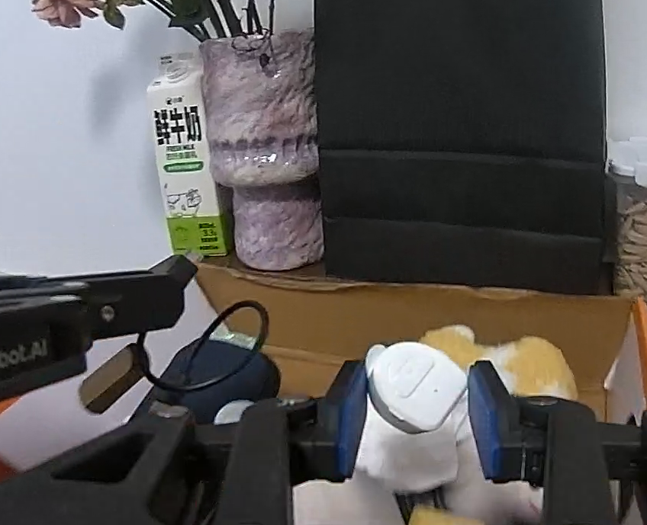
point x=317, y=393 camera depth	382mm
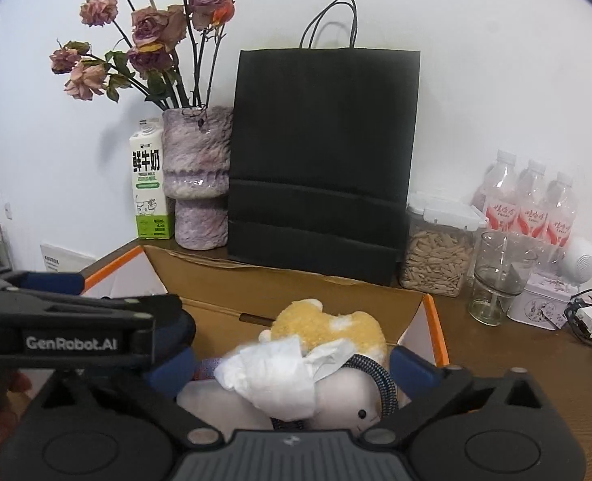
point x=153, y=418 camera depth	55mm
